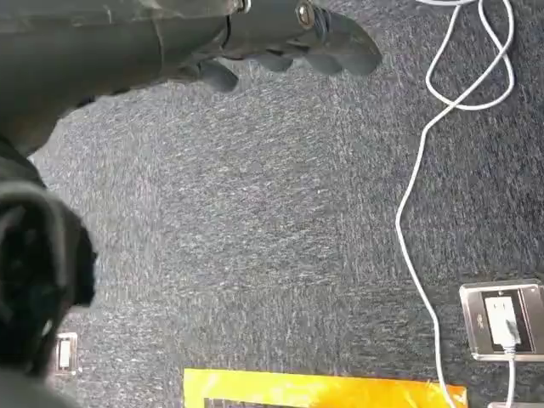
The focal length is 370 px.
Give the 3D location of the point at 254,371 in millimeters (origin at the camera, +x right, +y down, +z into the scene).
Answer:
(-40, 388, 837)

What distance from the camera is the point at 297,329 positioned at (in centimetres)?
82.1

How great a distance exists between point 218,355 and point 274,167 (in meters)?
0.489

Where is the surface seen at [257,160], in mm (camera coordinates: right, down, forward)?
(-39, -117, 976)

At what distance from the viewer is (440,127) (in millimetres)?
789

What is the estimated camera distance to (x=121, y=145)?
3.960ft

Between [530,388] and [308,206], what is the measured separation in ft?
1.814

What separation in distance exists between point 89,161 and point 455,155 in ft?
3.678

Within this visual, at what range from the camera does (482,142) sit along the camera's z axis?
74.4 cm

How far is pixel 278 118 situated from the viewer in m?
0.978

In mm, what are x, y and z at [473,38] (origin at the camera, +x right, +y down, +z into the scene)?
(441, -363, 778)

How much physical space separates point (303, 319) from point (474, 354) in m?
0.347

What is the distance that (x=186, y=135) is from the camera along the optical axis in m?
1.101

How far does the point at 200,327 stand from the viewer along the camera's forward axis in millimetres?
922

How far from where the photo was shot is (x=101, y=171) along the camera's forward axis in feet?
3.980

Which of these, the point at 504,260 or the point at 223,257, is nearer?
the point at 504,260

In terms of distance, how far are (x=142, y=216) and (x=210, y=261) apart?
0.931ft

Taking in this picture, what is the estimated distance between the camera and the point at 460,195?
741mm

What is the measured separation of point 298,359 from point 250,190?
0.429 m

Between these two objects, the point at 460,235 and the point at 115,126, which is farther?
the point at 115,126

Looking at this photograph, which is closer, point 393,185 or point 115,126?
point 393,185
